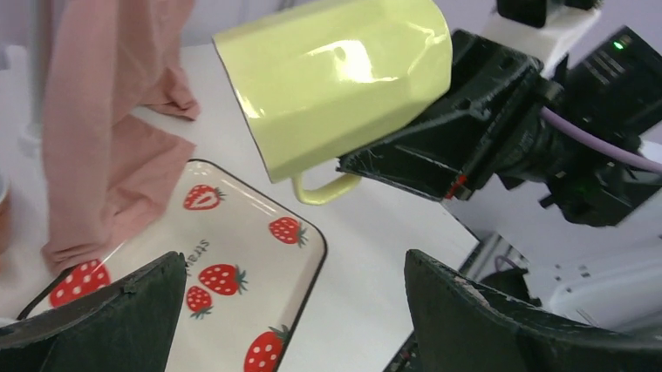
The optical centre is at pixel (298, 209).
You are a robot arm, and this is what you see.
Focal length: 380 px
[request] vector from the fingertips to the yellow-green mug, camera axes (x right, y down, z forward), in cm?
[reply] [1.9, -8.3, 1.9]
